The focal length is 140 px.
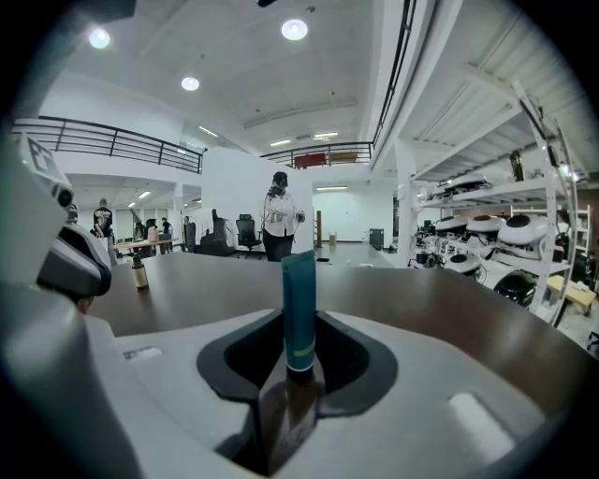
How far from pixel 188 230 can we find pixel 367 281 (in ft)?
15.846

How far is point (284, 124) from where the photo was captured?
573.1cm

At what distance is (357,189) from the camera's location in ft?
16.109

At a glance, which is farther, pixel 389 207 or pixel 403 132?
pixel 389 207

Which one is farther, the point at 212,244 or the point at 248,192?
the point at 248,192

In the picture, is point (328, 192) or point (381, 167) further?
point (328, 192)

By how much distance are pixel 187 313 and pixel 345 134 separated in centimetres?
881.2

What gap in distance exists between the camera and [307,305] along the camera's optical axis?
98 millimetres

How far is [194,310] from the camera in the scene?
0.183m

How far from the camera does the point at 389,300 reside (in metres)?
0.214

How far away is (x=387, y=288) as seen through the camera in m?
0.258

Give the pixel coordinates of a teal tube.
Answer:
(299, 310)

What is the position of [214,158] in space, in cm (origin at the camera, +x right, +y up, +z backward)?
(-280.7, 272.5, -372.2)

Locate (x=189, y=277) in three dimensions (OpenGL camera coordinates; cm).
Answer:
(-29.8, -9.0, -31.1)

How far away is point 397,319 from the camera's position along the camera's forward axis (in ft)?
0.537

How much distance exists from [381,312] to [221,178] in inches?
191.80

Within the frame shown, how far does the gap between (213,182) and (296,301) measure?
5056 mm

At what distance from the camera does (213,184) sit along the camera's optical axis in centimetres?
384.7
